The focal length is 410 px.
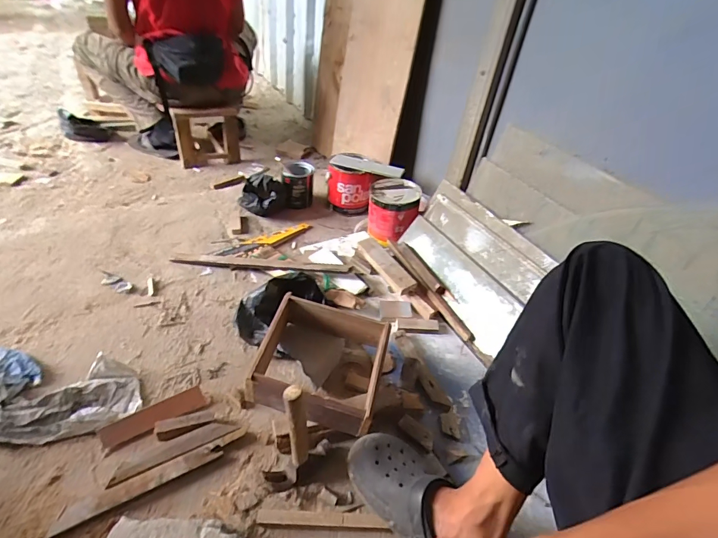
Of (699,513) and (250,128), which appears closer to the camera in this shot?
(699,513)

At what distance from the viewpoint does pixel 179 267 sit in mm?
1081

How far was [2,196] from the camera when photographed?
129.3cm

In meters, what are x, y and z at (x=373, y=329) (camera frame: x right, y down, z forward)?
(0.029, 0.120, 0.812)

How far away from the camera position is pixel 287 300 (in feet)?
2.631

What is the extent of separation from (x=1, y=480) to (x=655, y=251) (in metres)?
1.182

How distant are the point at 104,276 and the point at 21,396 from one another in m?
0.348

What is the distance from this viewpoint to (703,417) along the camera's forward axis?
1.394 ft

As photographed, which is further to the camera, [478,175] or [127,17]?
[127,17]

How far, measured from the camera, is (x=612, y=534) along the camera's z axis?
0.979 ft

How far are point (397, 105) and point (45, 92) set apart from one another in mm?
1860

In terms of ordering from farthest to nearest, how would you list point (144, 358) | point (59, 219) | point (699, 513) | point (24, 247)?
point (59, 219), point (24, 247), point (144, 358), point (699, 513)

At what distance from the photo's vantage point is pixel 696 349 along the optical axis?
0.454 meters

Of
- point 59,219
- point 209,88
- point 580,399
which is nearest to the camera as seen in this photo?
point 580,399

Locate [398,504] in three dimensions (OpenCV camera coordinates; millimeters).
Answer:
(60, 355, 613)

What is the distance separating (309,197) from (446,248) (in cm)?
51.1

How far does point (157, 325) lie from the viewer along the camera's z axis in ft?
3.042

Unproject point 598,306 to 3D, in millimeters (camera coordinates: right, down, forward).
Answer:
(291, 46, 495)

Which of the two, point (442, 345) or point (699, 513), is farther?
point (442, 345)

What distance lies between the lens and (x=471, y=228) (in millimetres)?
1056

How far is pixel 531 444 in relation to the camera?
0.522 metres

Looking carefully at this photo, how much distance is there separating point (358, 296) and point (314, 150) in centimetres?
96.8

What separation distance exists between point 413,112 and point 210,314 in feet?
2.624
